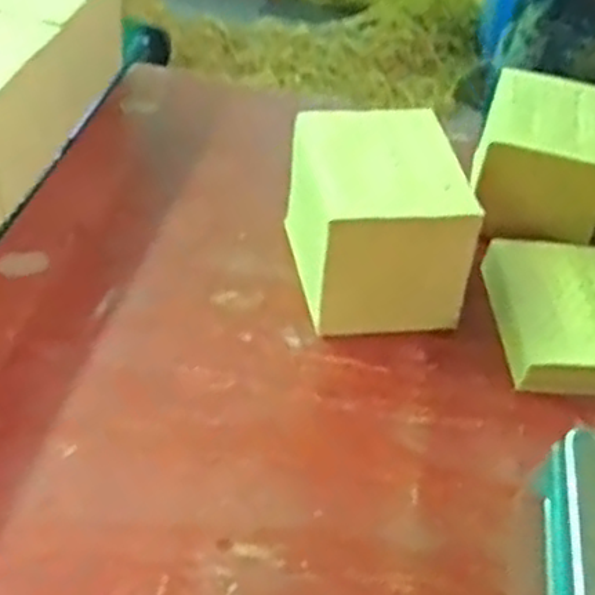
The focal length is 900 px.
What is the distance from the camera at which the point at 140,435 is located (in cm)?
62.4

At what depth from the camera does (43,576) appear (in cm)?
53.7

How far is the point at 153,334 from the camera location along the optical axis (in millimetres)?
705

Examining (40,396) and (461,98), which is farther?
(461,98)

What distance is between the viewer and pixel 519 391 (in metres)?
0.69

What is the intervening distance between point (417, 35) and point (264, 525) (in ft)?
7.49

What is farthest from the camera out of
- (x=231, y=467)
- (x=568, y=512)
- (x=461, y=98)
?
(x=461, y=98)

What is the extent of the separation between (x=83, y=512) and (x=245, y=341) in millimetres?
188

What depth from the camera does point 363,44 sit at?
2685 millimetres

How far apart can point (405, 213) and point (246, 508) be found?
9.80 inches

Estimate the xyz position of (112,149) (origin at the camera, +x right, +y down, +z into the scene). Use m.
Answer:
(-0.182, -0.145, 0.897)

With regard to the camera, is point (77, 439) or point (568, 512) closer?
point (568, 512)

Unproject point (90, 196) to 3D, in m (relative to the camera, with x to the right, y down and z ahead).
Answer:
(-0.188, -0.092, 0.828)

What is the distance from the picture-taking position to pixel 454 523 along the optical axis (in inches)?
23.40

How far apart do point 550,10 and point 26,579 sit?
31.79 inches

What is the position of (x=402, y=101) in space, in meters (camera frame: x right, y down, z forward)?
(0.306, -0.571, 2.633)

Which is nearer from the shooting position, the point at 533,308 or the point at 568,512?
the point at 568,512

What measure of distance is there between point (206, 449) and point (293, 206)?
0.27 m

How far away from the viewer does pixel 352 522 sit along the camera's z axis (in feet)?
1.93

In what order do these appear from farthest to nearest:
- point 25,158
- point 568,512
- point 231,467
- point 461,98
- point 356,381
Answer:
point 461,98 > point 25,158 > point 356,381 > point 231,467 > point 568,512

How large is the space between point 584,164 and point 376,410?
287 mm

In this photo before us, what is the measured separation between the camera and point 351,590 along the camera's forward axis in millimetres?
555

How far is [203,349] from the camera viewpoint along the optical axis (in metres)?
0.69
